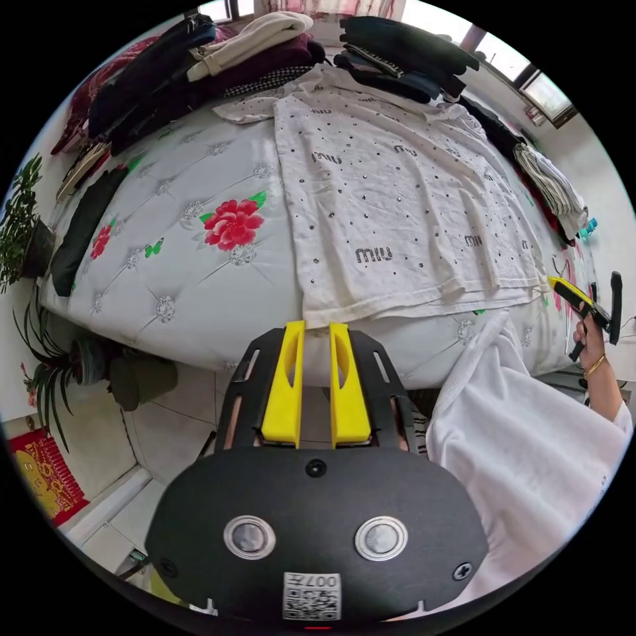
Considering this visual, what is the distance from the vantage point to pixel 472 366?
0.627ft

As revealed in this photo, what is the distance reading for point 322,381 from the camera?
0.650ft

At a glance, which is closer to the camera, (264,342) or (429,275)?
(264,342)

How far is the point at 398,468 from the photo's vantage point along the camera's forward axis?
0.045 m

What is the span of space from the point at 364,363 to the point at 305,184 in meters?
0.234

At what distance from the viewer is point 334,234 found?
0.647ft

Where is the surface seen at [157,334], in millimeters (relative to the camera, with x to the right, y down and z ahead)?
(-210, 14, 184)

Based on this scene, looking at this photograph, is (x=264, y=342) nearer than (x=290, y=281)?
Yes

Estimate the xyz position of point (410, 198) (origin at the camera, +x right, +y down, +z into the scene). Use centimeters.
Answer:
(12.5, -17.5, 20.9)

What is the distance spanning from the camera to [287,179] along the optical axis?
202 mm

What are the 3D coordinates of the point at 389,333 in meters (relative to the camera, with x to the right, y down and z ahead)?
(0.075, 0.010, 0.196)

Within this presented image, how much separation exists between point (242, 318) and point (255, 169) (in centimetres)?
21.6

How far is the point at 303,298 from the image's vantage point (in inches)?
7.64

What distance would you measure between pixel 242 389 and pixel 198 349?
0.158m

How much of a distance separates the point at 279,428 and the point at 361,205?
242 mm

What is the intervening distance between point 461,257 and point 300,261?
8.85 inches

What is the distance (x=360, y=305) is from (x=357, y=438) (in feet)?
0.489

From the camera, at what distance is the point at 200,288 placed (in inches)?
7.42

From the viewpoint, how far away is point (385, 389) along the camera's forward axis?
0.077m

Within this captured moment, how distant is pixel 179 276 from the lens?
0.188m
